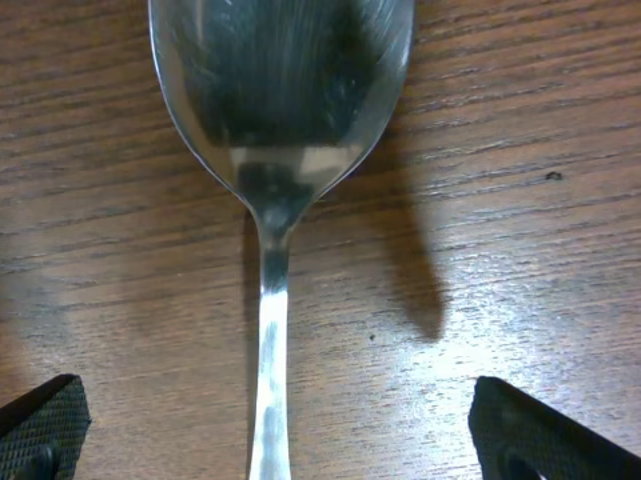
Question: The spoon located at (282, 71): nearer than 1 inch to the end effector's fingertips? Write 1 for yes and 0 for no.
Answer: 0

